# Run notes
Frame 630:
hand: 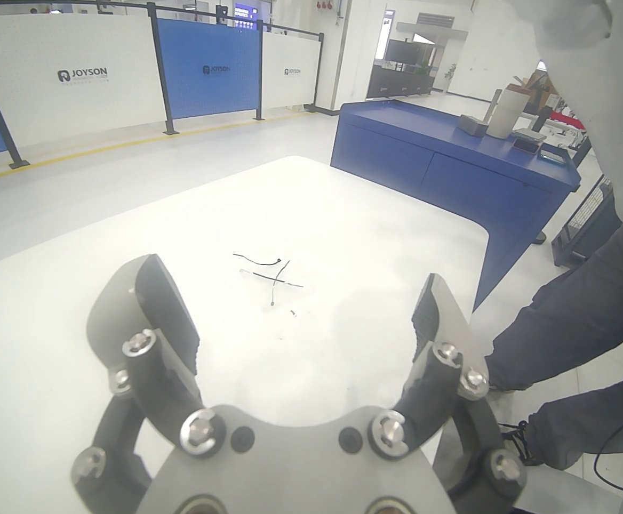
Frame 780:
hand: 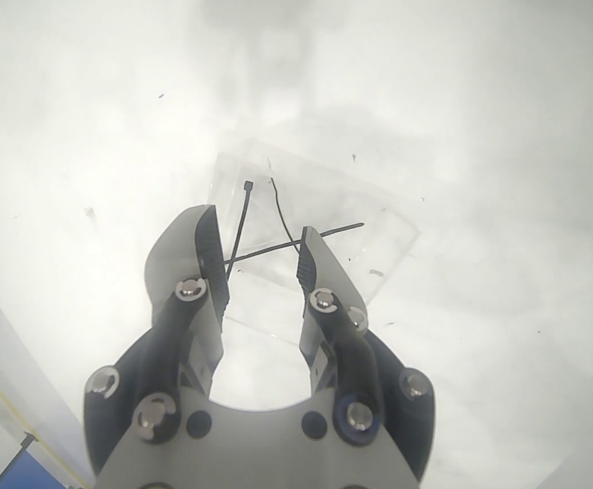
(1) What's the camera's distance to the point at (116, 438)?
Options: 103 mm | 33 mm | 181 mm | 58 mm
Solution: 58 mm
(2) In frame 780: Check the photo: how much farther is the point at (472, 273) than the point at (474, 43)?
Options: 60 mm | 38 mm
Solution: 60 mm
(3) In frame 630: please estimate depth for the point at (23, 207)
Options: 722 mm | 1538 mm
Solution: 1538 mm
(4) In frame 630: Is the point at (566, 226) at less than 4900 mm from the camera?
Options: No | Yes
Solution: Yes
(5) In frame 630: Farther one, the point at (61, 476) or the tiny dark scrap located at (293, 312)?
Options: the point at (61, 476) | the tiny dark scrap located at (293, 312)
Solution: the tiny dark scrap located at (293, 312)
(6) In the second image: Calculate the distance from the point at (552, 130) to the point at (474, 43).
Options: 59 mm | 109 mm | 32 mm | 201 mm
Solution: 59 mm
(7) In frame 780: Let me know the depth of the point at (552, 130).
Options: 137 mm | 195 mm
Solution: 137 mm
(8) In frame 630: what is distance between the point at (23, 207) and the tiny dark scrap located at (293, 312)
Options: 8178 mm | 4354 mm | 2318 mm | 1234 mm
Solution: 2318 mm
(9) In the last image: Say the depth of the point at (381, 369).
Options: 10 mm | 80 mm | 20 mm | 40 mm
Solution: 80 mm
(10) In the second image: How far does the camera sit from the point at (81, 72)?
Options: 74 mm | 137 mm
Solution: 137 mm
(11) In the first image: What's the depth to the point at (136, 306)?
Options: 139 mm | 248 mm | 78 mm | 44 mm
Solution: 78 mm
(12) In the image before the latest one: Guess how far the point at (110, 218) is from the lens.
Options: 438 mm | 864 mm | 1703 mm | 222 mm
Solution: 438 mm
